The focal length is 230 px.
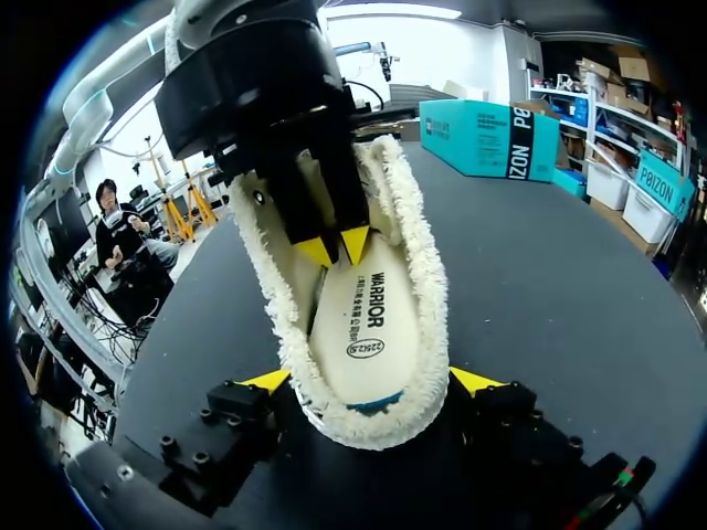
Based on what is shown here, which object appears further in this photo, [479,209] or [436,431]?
[479,209]

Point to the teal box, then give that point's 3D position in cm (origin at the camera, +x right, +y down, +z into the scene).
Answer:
(486, 133), at (20.4, -25.6, 30.3)

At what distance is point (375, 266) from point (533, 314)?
120mm

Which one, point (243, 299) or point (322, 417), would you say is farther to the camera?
point (243, 299)

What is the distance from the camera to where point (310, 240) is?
5.85 inches

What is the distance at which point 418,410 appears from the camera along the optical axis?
0.07 meters

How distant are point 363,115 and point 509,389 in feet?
0.47

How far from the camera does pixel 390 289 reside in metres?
0.13

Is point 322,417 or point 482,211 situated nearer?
point 322,417

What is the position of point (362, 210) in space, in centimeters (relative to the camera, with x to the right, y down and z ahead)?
(-0.4, -4.4, 14.1)

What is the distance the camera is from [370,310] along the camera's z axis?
0.389 feet

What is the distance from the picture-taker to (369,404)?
77 millimetres

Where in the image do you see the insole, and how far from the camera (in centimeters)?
(370, 320), 11.4 centimeters

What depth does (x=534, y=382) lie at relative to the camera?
3.96 inches

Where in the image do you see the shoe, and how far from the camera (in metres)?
(414, 221), 0.097 metres

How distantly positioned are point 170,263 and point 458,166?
206.0cm

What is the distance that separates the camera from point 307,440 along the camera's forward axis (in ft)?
0.31

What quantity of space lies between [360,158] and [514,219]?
0.22 metres

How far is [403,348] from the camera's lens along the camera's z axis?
9.6cm

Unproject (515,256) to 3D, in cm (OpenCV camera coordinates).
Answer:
(13.7, -2.3, 18.6)
